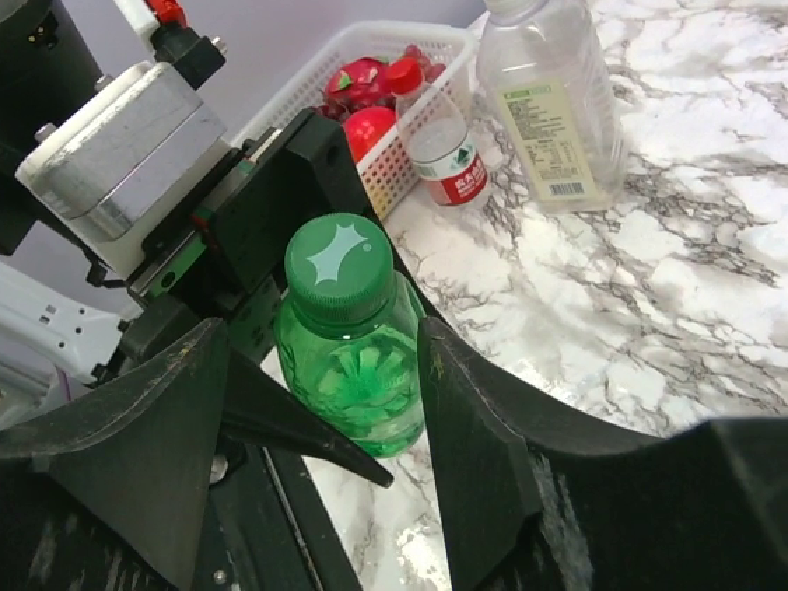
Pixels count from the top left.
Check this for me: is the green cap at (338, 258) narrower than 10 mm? no
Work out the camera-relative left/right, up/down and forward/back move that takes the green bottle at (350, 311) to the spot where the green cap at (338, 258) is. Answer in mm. 3 mm left / 14 mm up / 1 mm forward
